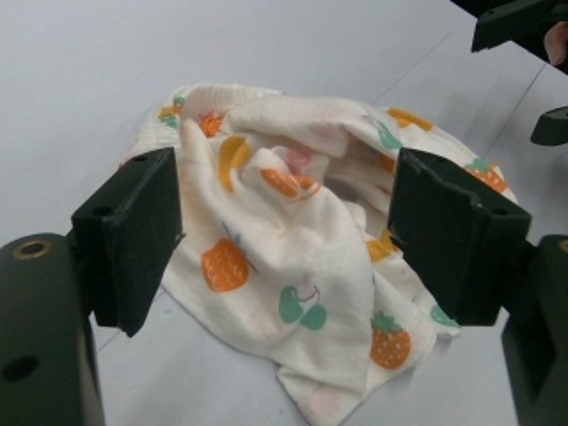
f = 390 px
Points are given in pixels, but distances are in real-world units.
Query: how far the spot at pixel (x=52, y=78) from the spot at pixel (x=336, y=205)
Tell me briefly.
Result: About 18.7cm apart.
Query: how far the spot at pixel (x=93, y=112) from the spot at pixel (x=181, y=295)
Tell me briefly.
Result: About 12.3cm apart.
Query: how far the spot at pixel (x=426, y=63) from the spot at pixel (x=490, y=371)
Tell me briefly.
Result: About 26.3cm apart.
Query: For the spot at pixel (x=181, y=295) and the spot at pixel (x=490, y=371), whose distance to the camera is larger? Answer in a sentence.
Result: The farther one is the spot at pixel (x=490, y=371).
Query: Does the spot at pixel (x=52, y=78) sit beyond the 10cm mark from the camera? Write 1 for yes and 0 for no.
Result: 1
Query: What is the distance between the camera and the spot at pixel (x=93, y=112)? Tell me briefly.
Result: Maybe 21.9cm.
